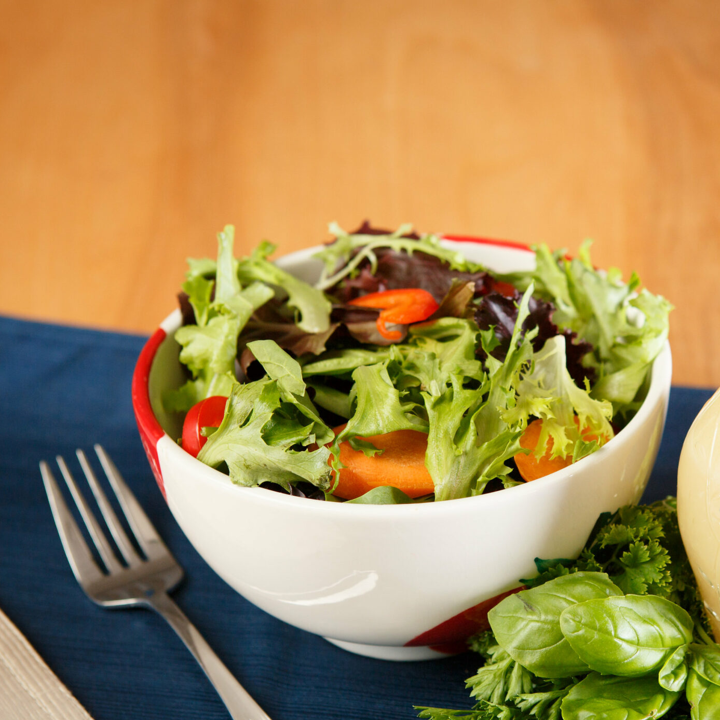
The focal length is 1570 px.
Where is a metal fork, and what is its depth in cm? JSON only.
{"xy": [151, 592], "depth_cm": 52.3}
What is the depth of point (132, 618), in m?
0.518
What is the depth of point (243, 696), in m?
0.478
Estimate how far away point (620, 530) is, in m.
0.471
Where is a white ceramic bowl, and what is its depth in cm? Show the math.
Pixel: (388, 545)
Endpoints: (173, 513), (639, 497)
Apparent size = sqrt((639 - 173)^2 + (513 - 497)^2) = 466 px
True size: about 13.5 cm
Distance from the camera = focal length * true size / apparent size = 1570 * 13.5 / 466 = 45.5 cm
